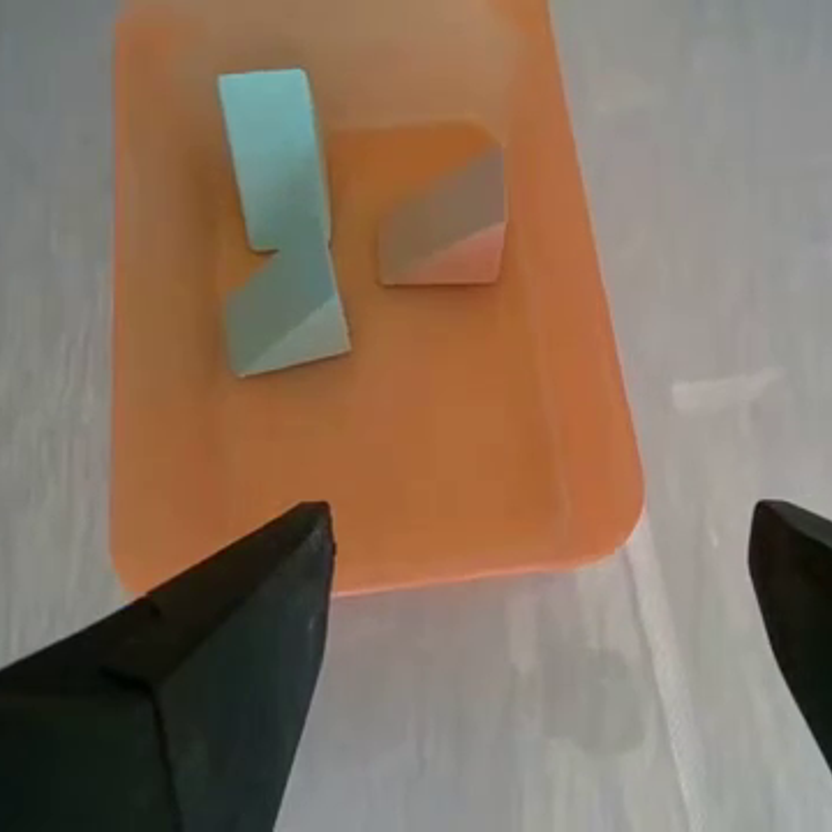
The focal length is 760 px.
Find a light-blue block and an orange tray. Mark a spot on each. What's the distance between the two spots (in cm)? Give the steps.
Light-blue block: at (278, 165), depth ≈ 25.0 cm
Orange tray: at (454, 431), depth ≈ 25.2 cm
Offset across the image ≈ 10.6 cm
Depth offset = 25.2 - 25.0 = 0.2 cm
Straight-line distance = sqrt(offset across the image^2 + depth offset^2) = sqrt(10.6^2 + 0.2^2) = 10.6 cm
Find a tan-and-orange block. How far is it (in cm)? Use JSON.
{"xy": [444, 232], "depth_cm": 24.5}
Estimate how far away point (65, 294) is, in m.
0.265
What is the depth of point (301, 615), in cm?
9.0
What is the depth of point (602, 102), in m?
0.292
